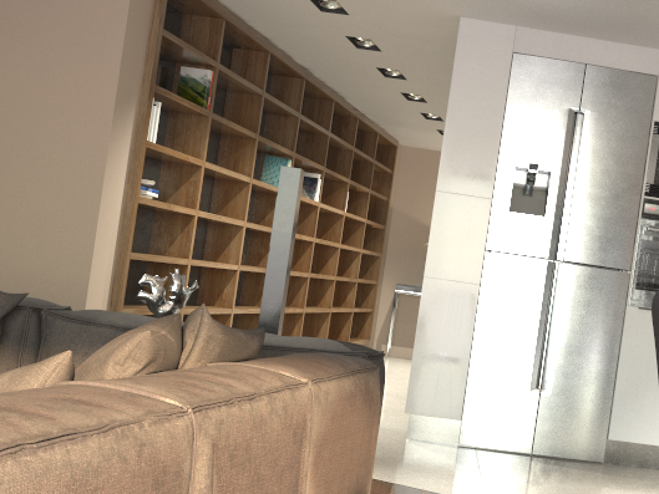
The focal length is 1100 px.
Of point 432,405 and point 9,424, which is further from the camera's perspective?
point 432,405

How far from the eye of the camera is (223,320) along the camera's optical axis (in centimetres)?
825

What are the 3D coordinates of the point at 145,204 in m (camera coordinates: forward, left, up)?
(6.67, 1.03, 0.24)

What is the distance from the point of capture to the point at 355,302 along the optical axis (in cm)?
1274

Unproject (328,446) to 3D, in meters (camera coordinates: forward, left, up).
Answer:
(2.76, 0.00, -0.49)

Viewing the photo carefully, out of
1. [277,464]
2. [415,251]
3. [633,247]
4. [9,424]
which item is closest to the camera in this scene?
[9,424]

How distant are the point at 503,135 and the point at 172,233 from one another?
7.52 ft

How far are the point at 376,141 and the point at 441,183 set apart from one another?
5.45m

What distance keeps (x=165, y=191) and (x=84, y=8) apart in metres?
1.49

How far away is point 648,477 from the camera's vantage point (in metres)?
5.98

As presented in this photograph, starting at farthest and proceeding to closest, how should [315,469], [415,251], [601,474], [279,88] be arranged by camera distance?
1. [415,251]
2. [279,88]
3. [601,474]
4. [315,469]

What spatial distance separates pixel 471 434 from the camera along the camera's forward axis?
637 cm

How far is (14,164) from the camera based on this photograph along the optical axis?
631 centimetres

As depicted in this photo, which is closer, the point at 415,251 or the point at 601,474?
the point at 601,474

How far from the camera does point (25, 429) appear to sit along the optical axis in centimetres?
155

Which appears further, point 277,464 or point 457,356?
point 457,356

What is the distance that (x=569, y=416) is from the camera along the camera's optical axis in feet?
20.7

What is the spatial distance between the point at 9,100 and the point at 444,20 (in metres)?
2.44

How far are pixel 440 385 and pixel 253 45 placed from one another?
304cm

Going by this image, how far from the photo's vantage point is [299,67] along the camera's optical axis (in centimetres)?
893

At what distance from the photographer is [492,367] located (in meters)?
6.37

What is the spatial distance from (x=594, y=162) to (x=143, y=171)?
2807 millimetres

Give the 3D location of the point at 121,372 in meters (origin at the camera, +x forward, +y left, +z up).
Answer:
(2.42, 0.42, -0.26)
